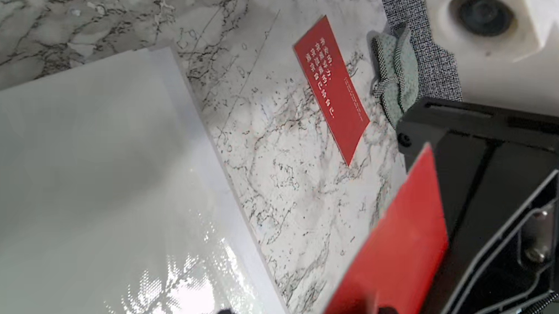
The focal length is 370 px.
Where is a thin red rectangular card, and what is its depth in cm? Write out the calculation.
Position in the image: (316, 49)
Edge pixels: (309, 30), (357, 145)
Size in the image = sqrt((357 - 309)^2 + (145 - 30)^2) = 125 px
Actual size: about 13.9 cm
Distance = focal length * actual size / size in the image = 370 * 13.9 / 125 = 41.1 cm
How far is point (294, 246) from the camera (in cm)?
30.9
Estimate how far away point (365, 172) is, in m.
0.451
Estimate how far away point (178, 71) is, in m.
0.237
